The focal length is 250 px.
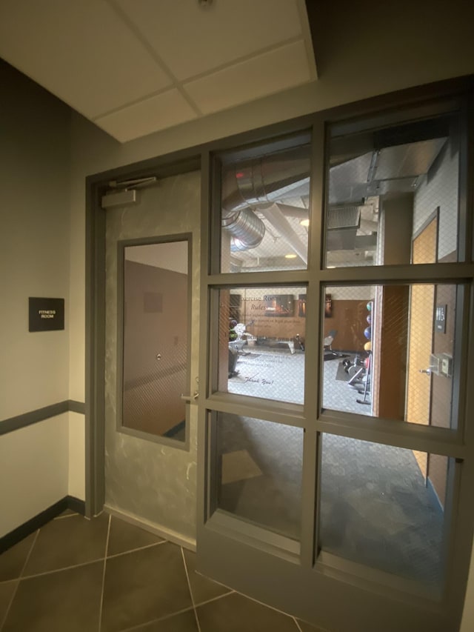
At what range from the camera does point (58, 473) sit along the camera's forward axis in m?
2.04

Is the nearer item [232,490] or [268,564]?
[268,564]

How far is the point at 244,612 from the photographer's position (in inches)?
54.3

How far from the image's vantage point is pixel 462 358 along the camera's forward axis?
1.13m

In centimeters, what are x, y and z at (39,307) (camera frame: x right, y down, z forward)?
(-148, -6, 186)

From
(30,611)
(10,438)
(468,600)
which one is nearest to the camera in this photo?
(468,600)

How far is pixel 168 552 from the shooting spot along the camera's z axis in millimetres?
1729

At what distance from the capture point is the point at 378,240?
166 cm

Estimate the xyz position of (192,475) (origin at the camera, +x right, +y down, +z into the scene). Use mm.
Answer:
(-312, 1129, 1756)

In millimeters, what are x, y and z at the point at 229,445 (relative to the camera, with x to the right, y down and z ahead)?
(-50, 922, 1762)

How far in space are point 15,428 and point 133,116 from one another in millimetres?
2245

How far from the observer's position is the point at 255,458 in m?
1.75

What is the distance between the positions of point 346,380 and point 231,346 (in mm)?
809

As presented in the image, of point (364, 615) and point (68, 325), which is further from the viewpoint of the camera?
point (68, 325)

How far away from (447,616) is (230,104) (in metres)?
2.85

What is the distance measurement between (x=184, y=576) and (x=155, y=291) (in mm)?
1900

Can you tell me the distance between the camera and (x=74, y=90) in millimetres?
1352

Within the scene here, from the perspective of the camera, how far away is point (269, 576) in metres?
1.42

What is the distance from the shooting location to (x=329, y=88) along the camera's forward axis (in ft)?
4.23

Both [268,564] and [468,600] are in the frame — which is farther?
[268,564]

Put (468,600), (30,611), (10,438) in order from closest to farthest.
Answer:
(468,600)
(30,611)
(10,438)

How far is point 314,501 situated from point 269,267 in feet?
4.46

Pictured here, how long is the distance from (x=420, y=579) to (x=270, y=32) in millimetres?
2723
